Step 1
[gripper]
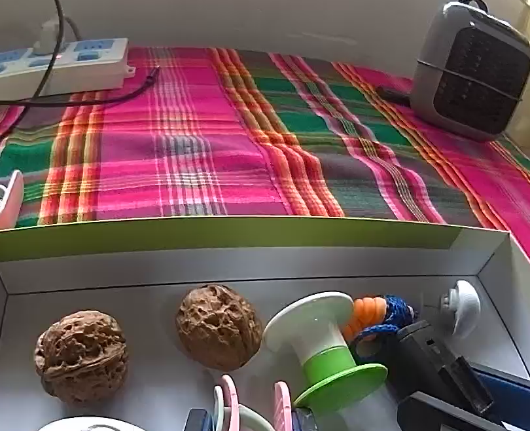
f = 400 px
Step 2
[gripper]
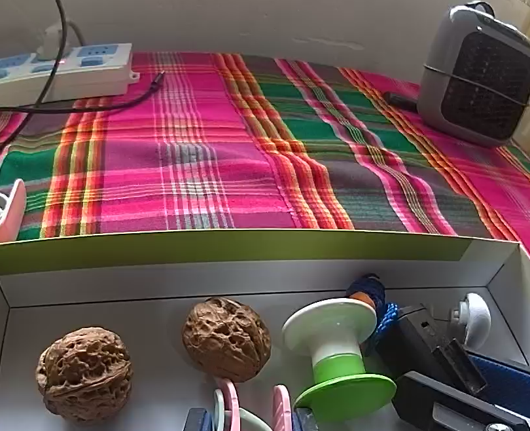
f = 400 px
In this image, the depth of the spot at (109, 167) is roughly 0.22 meters.
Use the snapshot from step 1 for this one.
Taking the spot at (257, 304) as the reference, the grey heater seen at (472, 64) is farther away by 0.17 meters.
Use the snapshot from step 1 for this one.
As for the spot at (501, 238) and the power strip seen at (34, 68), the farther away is the power strip seen at (34, 68).
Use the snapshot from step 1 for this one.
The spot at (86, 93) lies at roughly 0.29 meters from the camera.
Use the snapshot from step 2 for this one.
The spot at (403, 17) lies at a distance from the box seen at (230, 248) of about 0.52 meters.
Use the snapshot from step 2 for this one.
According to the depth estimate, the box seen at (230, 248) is 0.14 meters from the camera.
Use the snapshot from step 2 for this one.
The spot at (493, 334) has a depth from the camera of 0.17 meters.
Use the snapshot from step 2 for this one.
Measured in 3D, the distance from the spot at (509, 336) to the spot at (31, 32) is 0.54 meters.
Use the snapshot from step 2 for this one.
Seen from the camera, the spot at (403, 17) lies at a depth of 0.51 meters.
